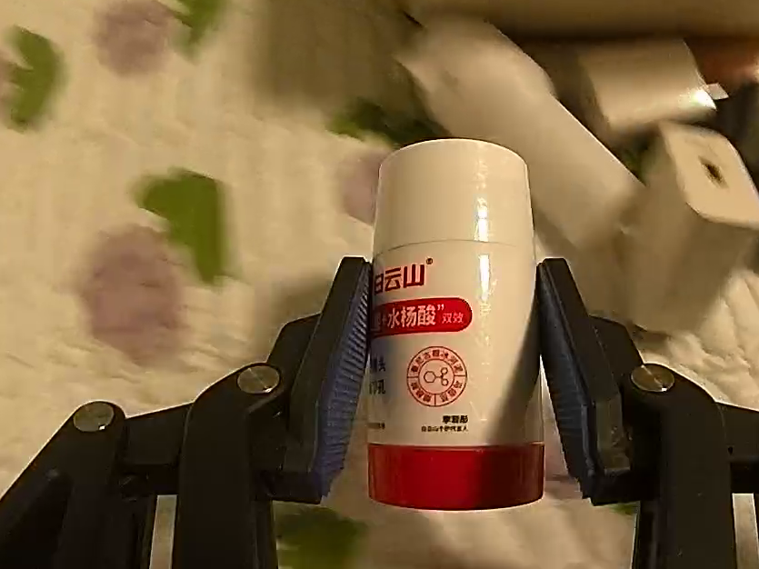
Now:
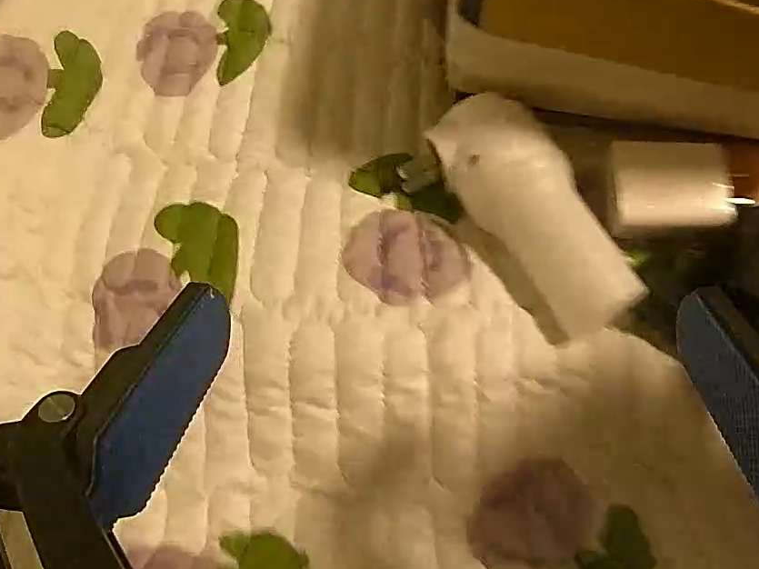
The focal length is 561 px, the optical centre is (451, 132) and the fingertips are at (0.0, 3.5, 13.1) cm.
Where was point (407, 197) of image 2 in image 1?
[389, 135]
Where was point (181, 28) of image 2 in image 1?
[134, 12]
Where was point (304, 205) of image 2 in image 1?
[286, 157]
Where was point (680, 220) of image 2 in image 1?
[661, 116]
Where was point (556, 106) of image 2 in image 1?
[524, 23]
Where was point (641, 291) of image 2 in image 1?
[635, 185]
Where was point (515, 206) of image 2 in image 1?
[500, 123]
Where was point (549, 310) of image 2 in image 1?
[548, 219]
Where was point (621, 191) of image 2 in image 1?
[599, 97]
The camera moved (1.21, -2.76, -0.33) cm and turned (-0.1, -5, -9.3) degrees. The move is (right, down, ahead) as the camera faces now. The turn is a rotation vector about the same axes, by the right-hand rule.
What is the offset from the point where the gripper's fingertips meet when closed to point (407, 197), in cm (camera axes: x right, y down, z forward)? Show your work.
Same point in image 1: (389, 135)
Lens distortion: small
Corrected for the turn = (389, 135) rotated by (0.1, 5, 9.3) degrees = (438, 128)
Parallax in y = 128 − 197 = -69 px
Pixels from centre = 128 − 132 = -4 px
Depth = (focal length × move down − pixels from centre × move ahead) / parallax = (561 × (-2.76) − (-4) × (-0.33)) / (-69) = (-1548.36 − 1.32) / (-69) = -1549.68 / (-69) = 22.5 cm
Right of the camera = (x − centre x) × depth / focal length = (407 − 451) × 22.5 / 561 = -1.8 cm
Down from the camera = (y − centre y) × depth / focal length = (197 − 132) × 22.5 / 561 = 2.6 cm
From the fingertips = (right, down, depth) − fingertips = (-1.8, 2.6, 22.5) − (0.0, 3.5, 13.1) = (-1.8, -0.9, 9.4) cm
Between the fingers? no
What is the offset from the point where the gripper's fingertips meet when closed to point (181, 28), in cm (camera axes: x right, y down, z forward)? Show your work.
Same point in image 1: (134, 12)
Lens distortion: too large to triangulate
Depth by eye ≈ 23.6 cm
Right of the camera ≈ -12.6 cm
Down from the camera ≈ -4.8 cm
From the fingertips = (right, down, depth) − fingertips = (-12.6, -4.8, 23.6) − (0.0, 3.5, 13.1) = (-12.6, -8.3, 10.5) cm
Between the fingers? no
